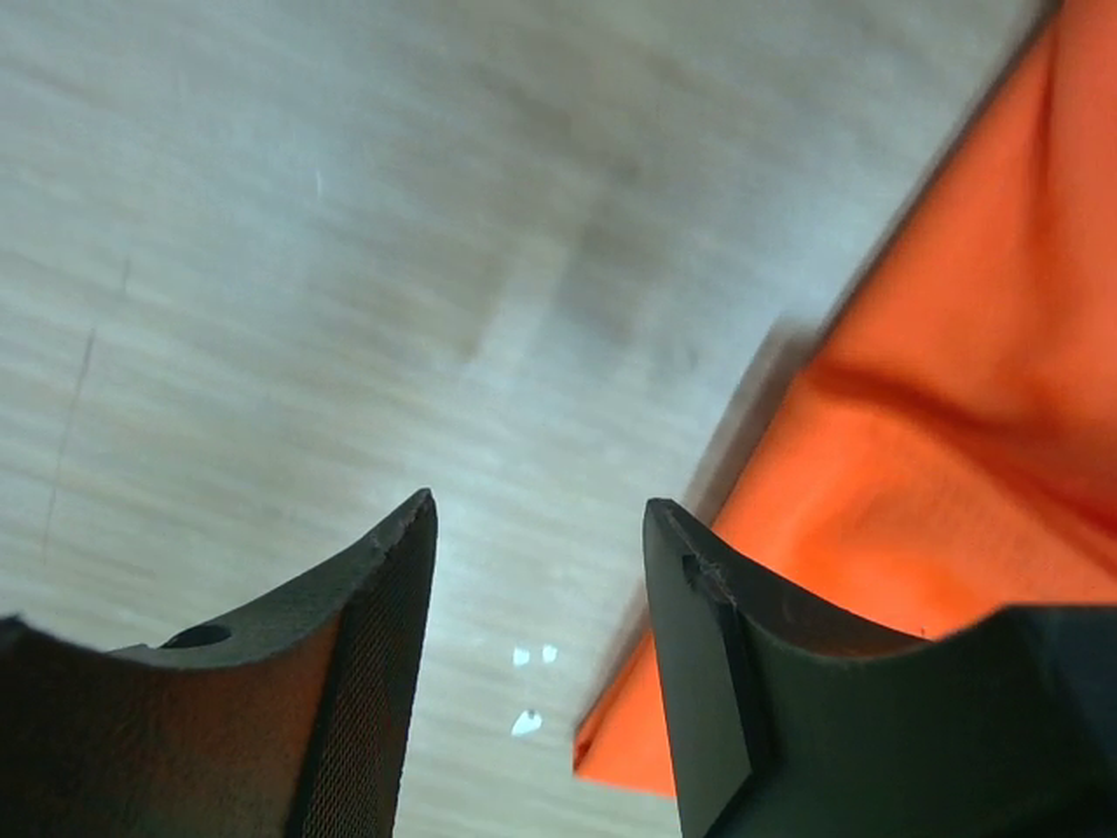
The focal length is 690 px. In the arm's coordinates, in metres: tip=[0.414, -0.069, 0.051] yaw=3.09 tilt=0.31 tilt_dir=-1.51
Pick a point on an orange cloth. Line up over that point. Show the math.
Orange cloth: at (929, 480)
Going straight down, the gripper lands at: (551, 416)
Offset right in the picture ≈ 0.089 m
Offset up in the picture ≈ -0.002 m
Picture right, in the arm's axes = (cos(yaw), sin(yaw)) = (cos(3.09), sin(3.09)) = (-0.999, 0.052)
Picture up, in the arm's axes = (-sin(yaw), cos(yaw)) = (-0.052, -0.999)
Move = offset right × picture right + offset up × picture up = 0.089 × (-0.999, 0.052) + (-0.002) × (-0.052, -0.999) = (-0.089, 0.007) m
New position = tip + move = (0.414, -0.069) + (-0.089, 0.007) = (0.325, -0.062) m
Length of the move = √((-0.089)² + 0.007²) = 0.089 m
Already lined up (within 0.02 m)? 0.089 ≥ 0.02, so no
